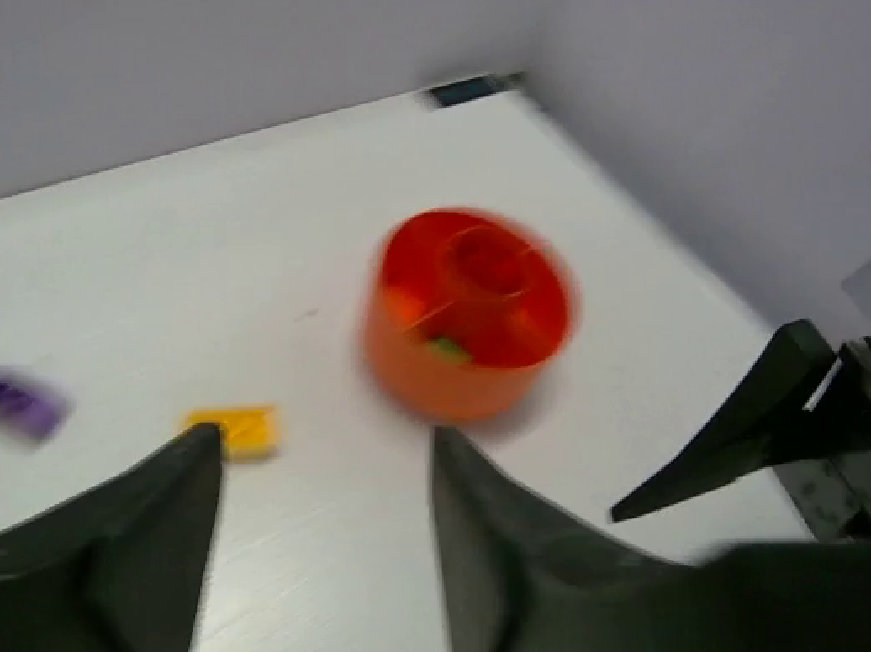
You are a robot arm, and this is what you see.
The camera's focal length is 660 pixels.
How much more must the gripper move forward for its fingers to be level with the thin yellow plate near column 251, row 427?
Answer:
Roughly 17.6 cm.
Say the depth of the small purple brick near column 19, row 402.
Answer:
Roughly 43.9 cm.
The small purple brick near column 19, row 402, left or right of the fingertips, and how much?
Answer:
21.6 cm to the left.
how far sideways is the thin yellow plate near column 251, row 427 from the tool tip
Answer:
6.4 cm to the left.
